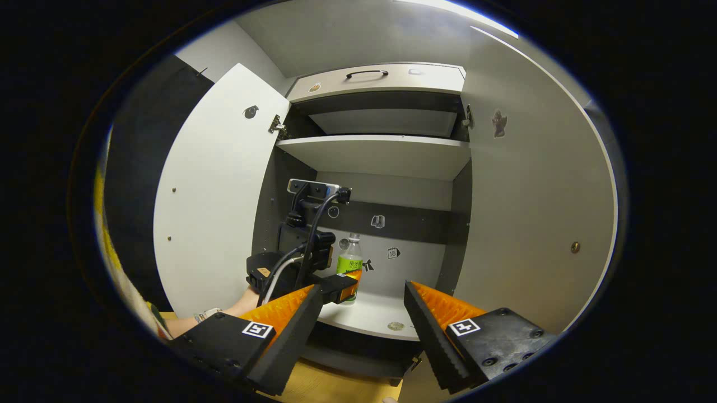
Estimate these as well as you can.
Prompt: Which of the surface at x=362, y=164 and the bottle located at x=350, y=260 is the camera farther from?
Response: the surface at x=362, y=164

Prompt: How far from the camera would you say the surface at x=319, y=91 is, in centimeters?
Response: 38.6 centimeters

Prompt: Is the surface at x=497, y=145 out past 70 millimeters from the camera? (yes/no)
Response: yes

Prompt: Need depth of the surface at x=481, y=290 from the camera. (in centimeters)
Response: 15.7 centimeters

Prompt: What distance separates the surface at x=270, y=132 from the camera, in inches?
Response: 14.9 inches

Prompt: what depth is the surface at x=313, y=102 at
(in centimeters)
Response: 41.3 centimeters

